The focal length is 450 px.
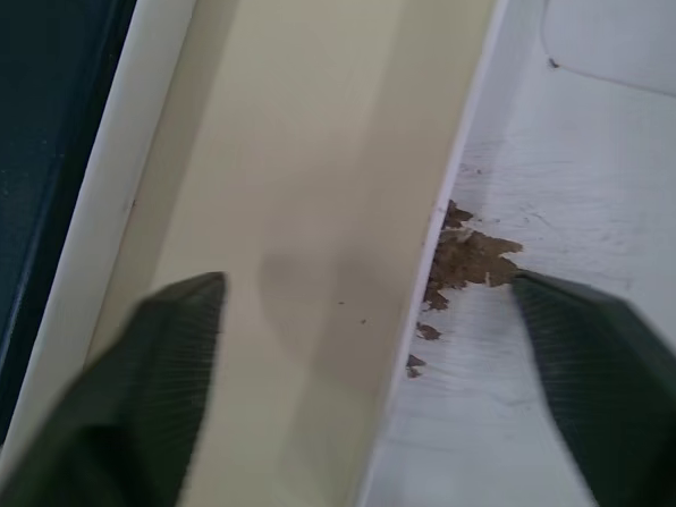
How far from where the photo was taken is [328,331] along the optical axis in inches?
4.56

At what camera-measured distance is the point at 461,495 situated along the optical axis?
0.113 meters

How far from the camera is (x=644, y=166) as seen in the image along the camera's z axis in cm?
11.4

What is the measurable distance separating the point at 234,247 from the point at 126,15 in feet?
0.205

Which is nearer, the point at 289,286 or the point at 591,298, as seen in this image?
the point at 591,298

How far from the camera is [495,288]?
113mm

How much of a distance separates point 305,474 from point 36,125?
10.9 cm

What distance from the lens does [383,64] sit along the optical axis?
11.7 cm

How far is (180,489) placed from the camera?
0.234 ft

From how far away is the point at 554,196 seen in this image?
4.51 inches

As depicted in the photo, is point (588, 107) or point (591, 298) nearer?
point (591, 298)

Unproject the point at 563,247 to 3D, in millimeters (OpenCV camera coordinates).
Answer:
(57, -1, 114)

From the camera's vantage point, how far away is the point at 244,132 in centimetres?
12.0

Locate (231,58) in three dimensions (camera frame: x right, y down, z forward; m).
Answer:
(-0.029, -0.053, 0.121)

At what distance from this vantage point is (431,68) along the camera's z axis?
0.379 ft

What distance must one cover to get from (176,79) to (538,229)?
104mm

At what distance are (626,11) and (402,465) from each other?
129 millimetres

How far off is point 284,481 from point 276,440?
0.43 inches

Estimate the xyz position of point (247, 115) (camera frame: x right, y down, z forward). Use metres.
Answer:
(-0.024, -0.037, 0.120)

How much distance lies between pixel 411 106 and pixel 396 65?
12mm
